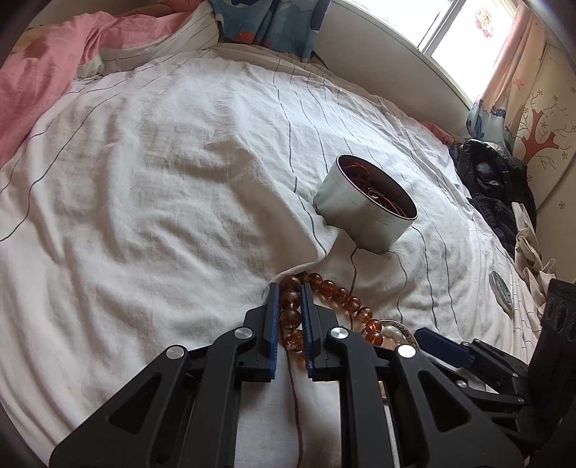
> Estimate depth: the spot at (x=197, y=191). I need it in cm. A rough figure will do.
14 cm
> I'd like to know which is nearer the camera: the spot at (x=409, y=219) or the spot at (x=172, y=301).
the spot at (x=172, y=301)
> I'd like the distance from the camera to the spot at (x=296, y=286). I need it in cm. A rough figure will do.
12 cm
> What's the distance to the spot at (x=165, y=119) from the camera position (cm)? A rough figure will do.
17 cm
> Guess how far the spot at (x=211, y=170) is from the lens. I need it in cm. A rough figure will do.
15 cm
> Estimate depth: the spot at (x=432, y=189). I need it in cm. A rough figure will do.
39 cm
